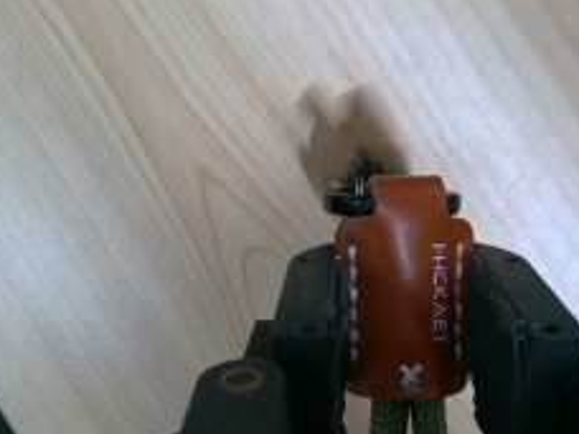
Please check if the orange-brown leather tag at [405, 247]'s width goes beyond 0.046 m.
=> no
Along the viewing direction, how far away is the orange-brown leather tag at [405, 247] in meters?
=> 0.094 m or so.
